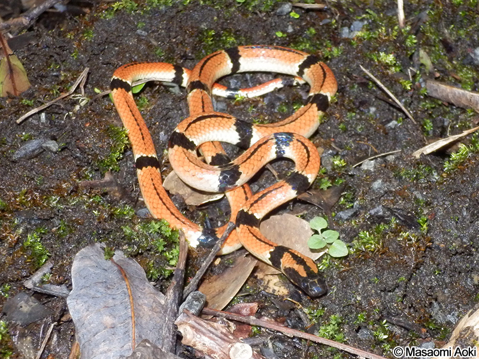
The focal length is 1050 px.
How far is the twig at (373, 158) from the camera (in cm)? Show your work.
Edge pixels: (352, 166), (400, 149)
Real span ≈ 2.0 cm
Span in pixels = √((400 − 352)² + (166 − 149)²) = 51 px
Depth = focal length × real span / span in pixels = 1050 × 2.0 / 51 = 41.2 cm
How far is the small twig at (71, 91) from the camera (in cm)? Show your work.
Edge pixels: (17, 123), (89, 69)
Real span ≈ 3.6 cm
Span in pixels = √((89 − 17)² + (123 − 69)²) = 90 px
Depth = focal length × real span / span in pixels = 1050 × 3.6 / 90 = 42.0 cm
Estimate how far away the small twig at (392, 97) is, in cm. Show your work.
Edge pixels: (360, 64), (416, 122)
Real span ≈ 3.2 cm
Span in pixels = √((416 − 360)² + (122 − 64)²) = 81 px
Depth = focal length × real span / span in pixels = 1050 × 3.2 / 81 = 41.5 cm
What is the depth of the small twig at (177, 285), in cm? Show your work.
Edge pixels: (182, 232), (166, 351)
Real span ≈ 4.2 cm
Span in pixels = √((182 − 166)² + (351 − 232)²) = 120 px
Depth = focal length × real span / span in pixels = 1050 × 4.2 / 120 = 36.8 cm
